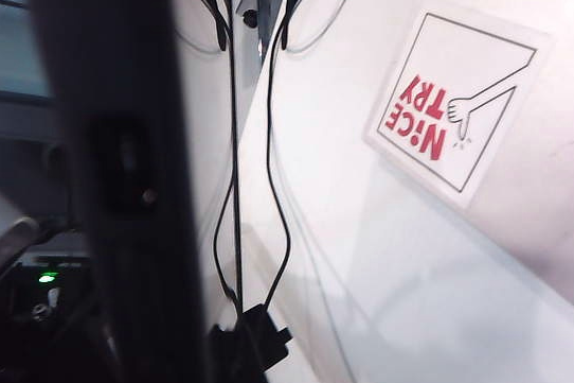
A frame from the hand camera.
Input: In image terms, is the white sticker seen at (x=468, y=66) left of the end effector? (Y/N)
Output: N
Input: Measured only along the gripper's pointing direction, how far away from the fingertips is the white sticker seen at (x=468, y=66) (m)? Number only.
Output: 0.182
